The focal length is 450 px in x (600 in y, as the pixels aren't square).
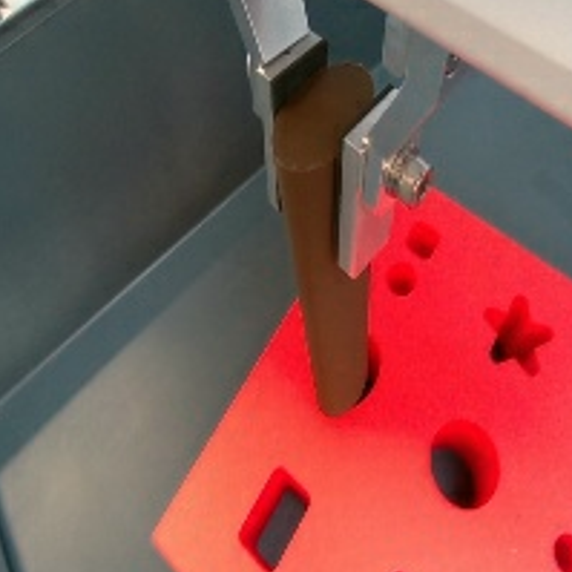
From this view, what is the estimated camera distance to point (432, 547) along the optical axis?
214 millimetres

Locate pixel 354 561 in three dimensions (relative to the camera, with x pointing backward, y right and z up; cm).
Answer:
(-21.6, 3.4, -10.2)

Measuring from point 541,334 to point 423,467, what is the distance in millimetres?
94

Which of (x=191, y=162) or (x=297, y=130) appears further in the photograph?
(x=191, y=162)

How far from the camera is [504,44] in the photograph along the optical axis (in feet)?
0.223

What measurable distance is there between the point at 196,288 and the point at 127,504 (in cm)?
12.2

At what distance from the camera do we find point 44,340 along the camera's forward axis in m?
0.328

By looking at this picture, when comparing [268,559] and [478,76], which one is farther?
[478,76]

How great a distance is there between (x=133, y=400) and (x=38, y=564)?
93 mm

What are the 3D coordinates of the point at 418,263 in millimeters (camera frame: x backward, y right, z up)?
(-272, 81, 10)

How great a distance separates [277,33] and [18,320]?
0.884ft

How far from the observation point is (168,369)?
32.0 cm

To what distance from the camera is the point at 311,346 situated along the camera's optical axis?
0.616ft

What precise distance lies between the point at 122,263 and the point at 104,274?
0.014 meters

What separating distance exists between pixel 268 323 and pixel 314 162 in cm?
21.2

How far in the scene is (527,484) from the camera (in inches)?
8.63

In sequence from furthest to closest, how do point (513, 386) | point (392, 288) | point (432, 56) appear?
point (392, 288) > point (513, 386) > point (432, 56)

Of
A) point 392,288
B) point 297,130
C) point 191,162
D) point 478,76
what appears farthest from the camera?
point 478,76

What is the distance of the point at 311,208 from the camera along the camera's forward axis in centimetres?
12.7

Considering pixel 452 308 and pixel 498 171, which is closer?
pixel 452 308

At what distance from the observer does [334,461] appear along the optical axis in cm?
23.5

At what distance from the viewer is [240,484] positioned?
0.778 ft

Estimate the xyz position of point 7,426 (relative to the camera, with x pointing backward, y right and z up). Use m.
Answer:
(-0.318, -0.196, -0.075)
